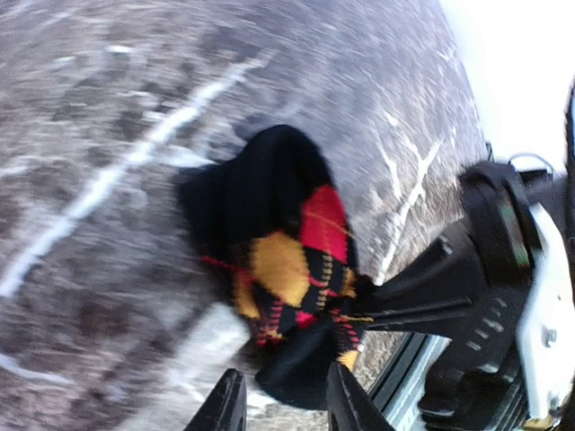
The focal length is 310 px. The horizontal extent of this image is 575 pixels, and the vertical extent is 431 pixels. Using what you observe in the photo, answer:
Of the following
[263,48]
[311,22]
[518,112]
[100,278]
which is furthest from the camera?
[518,112]

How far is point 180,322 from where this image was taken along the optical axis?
116mm

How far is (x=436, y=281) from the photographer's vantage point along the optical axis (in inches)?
4.82

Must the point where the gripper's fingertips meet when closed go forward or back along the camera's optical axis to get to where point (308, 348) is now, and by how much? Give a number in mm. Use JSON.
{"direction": "forward", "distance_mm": 47}

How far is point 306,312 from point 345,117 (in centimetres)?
12.9

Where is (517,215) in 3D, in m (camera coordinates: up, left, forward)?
(0.001, -0.090, 0.094)

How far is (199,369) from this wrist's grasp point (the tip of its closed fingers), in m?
0.050

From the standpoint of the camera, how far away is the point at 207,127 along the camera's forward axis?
12.9 cm

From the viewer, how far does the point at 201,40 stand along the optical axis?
0.417 ft

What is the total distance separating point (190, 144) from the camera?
0.124 metres

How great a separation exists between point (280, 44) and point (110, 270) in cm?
14.9

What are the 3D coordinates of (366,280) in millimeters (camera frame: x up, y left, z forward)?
(-38, -51, 175)

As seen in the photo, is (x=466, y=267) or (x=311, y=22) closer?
(x=466, y=267)

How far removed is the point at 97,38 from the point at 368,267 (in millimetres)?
206

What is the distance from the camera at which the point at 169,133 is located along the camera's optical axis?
117mm

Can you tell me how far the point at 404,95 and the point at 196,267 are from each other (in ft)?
0.841

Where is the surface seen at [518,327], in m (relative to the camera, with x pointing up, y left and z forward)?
(-0.029, -0.063, 0.061)

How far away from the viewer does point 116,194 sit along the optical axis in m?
0.102

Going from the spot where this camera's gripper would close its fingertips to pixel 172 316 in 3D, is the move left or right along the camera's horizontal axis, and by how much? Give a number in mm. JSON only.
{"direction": "left", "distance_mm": 45}

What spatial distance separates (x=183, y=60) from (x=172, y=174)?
2.08 inches

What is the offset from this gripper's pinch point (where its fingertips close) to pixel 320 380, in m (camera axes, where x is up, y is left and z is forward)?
(-0.024, -0.017, 0.039)

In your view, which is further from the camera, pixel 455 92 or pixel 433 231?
pixel 455 92

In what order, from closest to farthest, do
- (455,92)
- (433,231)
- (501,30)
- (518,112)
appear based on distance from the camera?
1. (433,231)
2. (455,92)
3. (501,30)
4. (518,112)

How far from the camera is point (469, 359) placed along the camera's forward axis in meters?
0.062

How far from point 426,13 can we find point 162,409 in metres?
0.568

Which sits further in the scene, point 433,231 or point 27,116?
point 433,231

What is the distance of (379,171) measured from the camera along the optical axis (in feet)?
0.732
